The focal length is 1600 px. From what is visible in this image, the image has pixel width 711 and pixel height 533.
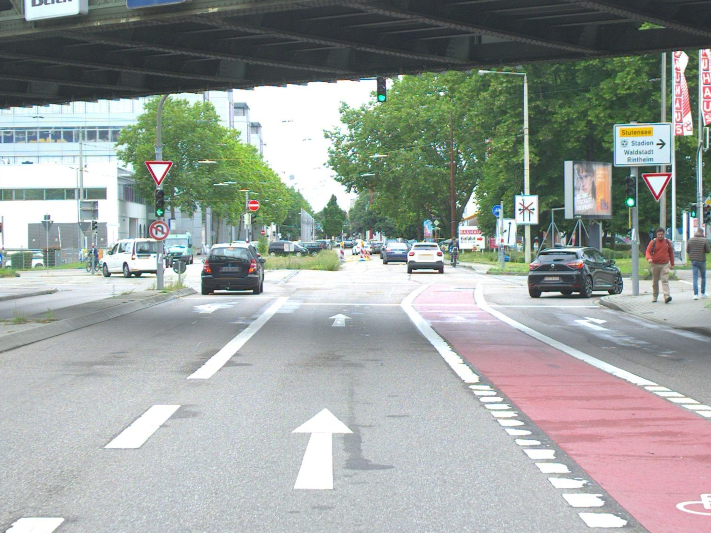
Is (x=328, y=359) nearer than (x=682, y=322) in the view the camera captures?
Yes

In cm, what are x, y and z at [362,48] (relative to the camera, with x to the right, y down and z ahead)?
(11, -391, 2895)

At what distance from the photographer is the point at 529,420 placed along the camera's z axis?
1419 cm

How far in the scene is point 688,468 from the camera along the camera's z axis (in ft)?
36.9

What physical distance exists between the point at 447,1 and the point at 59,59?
866cm

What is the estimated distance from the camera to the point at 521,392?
16.8 meters

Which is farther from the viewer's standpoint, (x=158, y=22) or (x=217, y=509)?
(x=158, y=22)

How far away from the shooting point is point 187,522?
8.76 m

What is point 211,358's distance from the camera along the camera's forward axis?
70.0 feet

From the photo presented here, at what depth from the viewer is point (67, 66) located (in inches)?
1354

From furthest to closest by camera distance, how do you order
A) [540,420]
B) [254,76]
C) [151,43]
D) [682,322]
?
[254,76]
[682,322]
[151,43]
[540,420]

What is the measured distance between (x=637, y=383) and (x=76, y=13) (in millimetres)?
12173

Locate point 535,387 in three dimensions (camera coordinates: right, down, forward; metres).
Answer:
(1.97, 1.32, 17.48)

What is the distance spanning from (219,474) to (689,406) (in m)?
6.42

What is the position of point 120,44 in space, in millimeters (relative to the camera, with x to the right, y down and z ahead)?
(-4097, -3843, 27874)

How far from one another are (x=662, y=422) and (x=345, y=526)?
6.10 metres

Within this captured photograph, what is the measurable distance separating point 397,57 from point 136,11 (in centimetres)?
922

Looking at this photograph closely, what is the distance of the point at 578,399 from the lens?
53.1 ft

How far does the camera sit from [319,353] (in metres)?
22.4

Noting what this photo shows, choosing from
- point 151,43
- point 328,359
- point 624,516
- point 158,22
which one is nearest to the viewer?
point 624,516

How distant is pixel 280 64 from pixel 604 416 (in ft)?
60.1

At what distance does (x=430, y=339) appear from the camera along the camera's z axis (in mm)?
26182

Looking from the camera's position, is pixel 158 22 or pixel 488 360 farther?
pixel 158 22
